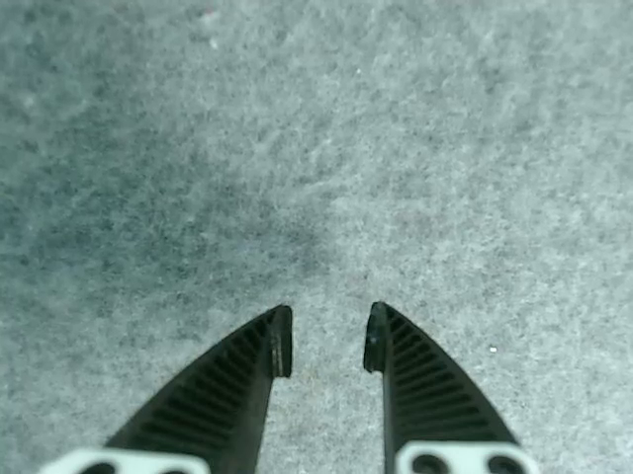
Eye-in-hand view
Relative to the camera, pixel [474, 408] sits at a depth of 88 mm.
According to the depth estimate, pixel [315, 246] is 143 mm from the camera.
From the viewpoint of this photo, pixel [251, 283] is 144 mm away.
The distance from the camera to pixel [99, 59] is 133 mm.
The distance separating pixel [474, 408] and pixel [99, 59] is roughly 137 mm.
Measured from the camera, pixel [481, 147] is 139 mm away.
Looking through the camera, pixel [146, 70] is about 134 mm away.
